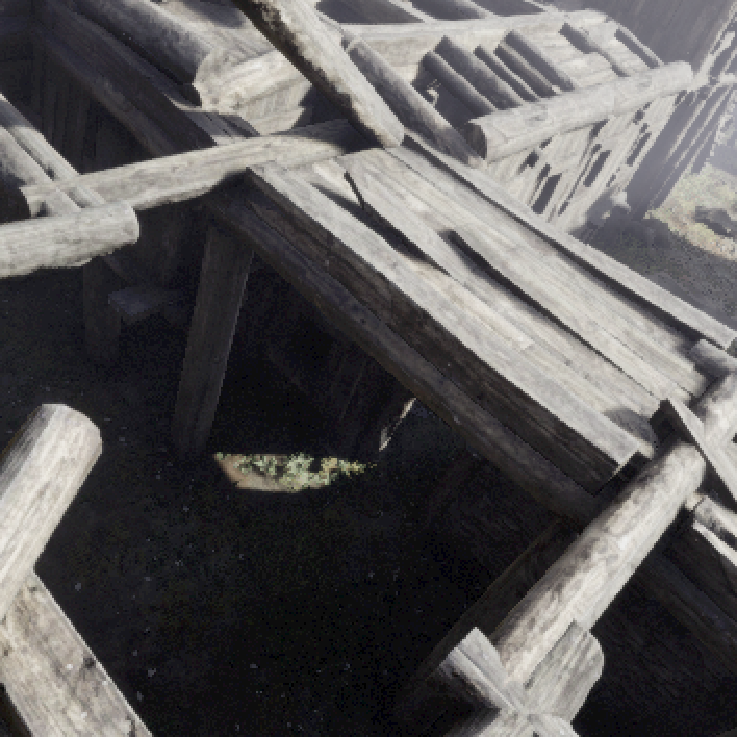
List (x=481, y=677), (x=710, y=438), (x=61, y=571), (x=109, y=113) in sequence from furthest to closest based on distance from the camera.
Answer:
1. (x=61, y=571)
2. (x=109, y=113)
3. (x=710, y=438)
4. (x=481, y=677)

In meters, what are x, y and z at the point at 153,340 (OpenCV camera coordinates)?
(-3.97, -0.50, 11.82)

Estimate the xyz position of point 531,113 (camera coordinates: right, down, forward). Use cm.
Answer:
(213, -341, 920)

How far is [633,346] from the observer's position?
6.58m

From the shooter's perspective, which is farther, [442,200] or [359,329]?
[442,200]

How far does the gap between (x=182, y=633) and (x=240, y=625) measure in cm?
80

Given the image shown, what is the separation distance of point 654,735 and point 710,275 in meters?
16.7

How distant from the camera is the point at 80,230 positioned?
512cm

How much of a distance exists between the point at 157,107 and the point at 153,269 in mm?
2194

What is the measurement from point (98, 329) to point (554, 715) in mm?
9019

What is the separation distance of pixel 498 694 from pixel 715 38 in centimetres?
1657

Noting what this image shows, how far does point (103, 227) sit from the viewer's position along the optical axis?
5.27 m

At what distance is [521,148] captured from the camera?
29.4ft

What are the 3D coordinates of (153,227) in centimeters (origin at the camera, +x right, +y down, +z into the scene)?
(-279, -180, 832)

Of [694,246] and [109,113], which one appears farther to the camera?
[694,246]

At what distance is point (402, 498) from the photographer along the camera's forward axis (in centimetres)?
1134

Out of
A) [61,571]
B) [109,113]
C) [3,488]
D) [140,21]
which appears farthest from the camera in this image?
[61,571]

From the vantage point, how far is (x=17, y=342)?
10712 millimetres

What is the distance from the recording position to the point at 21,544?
2.99m

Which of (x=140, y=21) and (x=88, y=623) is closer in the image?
(x=140, y=21)

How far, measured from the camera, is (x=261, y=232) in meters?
6.67

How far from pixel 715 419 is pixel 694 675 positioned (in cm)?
448

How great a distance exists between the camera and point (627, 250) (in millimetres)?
20177
